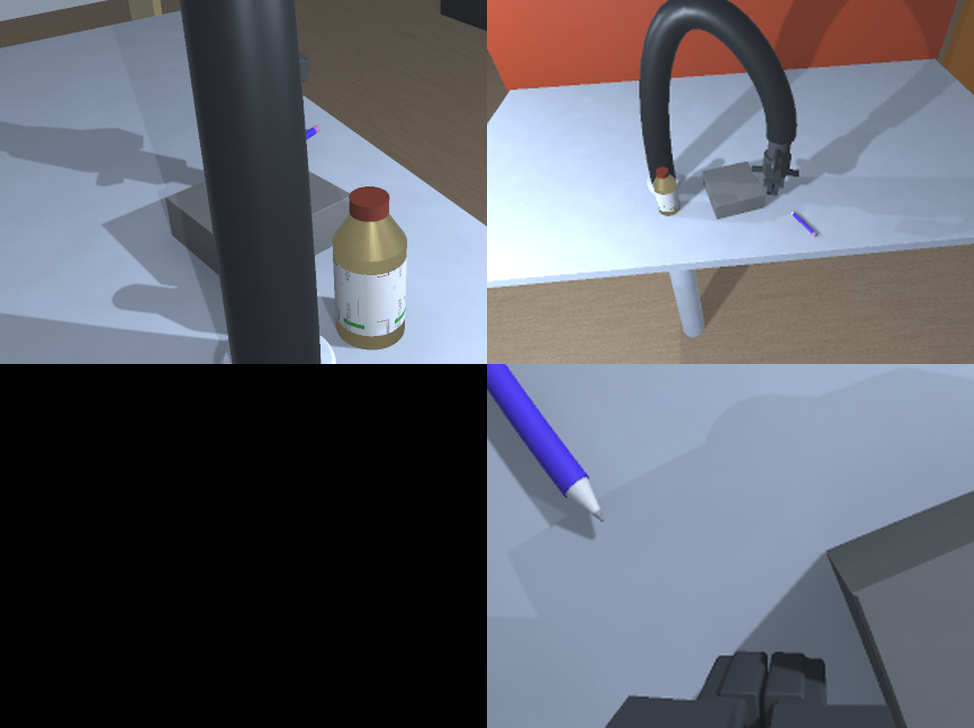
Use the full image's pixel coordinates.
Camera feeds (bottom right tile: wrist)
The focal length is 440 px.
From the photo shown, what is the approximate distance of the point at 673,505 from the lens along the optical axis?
0.130m

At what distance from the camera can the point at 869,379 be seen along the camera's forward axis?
11.8 centimetres

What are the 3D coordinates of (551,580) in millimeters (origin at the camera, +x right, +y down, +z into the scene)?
(-60, 10, 138)

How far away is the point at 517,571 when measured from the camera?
0.457 ft

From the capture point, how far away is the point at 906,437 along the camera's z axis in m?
0.120

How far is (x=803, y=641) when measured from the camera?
133 millimetres

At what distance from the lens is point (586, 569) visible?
0.136 metres

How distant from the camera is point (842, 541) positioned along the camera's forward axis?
12.7 centimetres

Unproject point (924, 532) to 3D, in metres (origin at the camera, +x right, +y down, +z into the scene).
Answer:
(0.047, -0.004, 0.099)

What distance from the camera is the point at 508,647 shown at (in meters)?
0.145

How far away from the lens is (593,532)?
0.134 m
